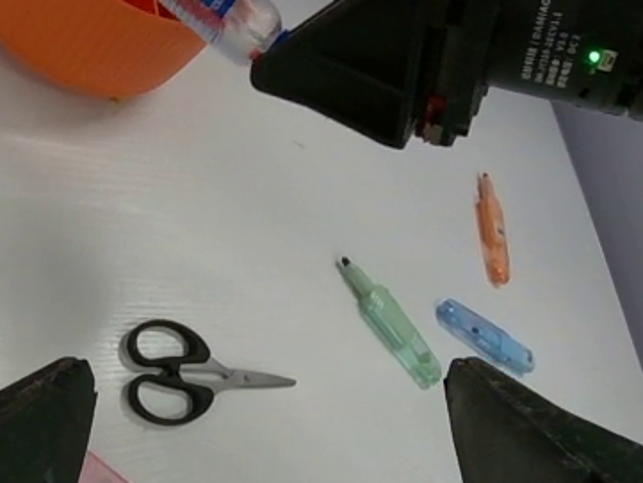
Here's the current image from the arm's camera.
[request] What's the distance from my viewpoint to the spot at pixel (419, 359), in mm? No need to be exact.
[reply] 513 millimetres
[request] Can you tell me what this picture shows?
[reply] A white tabletop holds a pair of scissors and some green, blue and orange pen-like items, with an orange container and part of a clear bottle at the top left and black robotic parts reaching into view.
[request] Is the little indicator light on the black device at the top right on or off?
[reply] The little light is on, glowing green.
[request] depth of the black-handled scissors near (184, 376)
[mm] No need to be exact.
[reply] 380 millimetres
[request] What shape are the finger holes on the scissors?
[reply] The finger holes are rounded ovals.
